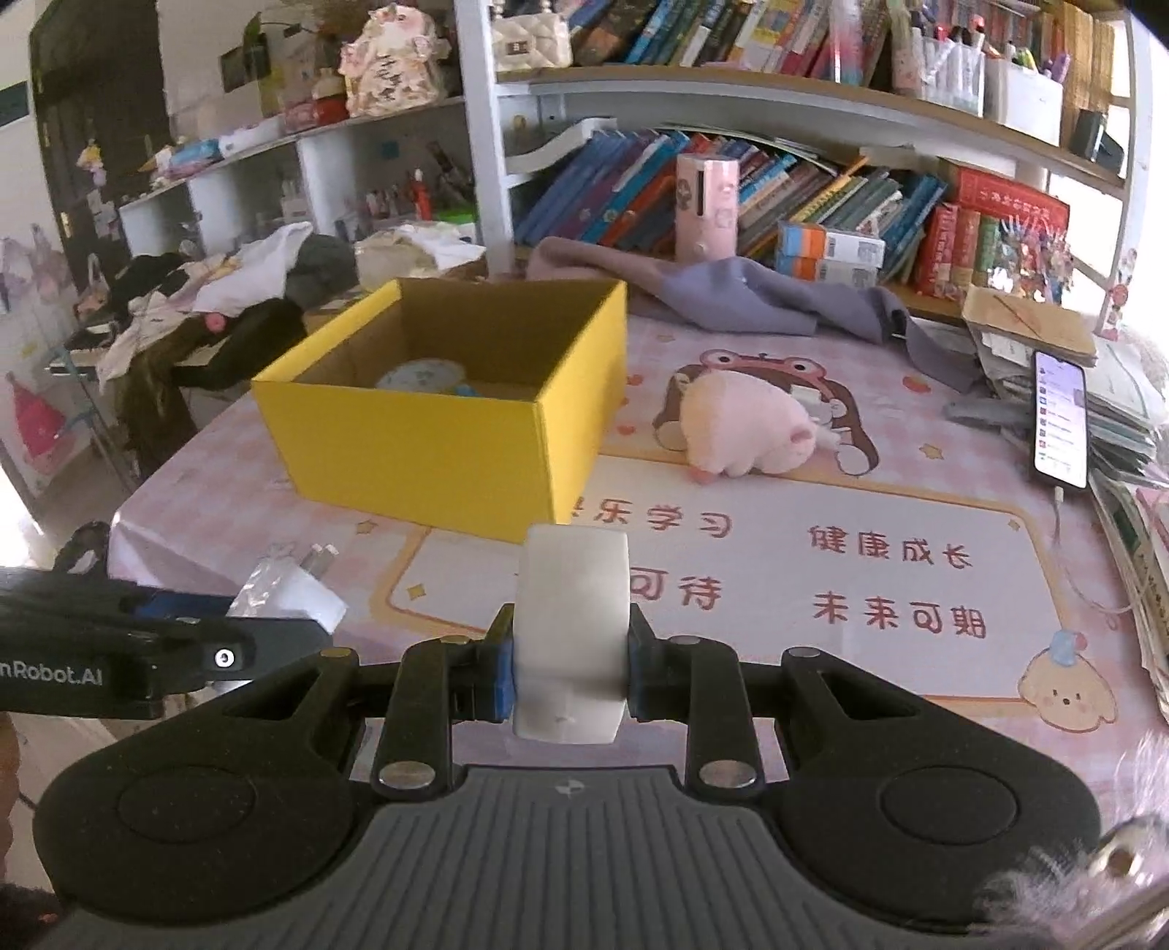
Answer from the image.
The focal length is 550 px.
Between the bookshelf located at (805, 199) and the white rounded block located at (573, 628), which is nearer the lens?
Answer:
The white rounded block.
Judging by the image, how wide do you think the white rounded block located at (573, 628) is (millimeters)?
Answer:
~24 mm.
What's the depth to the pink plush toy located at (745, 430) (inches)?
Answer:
~15.2 in.
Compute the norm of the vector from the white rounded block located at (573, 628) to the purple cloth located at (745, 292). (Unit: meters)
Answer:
~0.593 m.
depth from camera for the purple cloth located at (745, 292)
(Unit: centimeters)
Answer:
~60.0 cm.
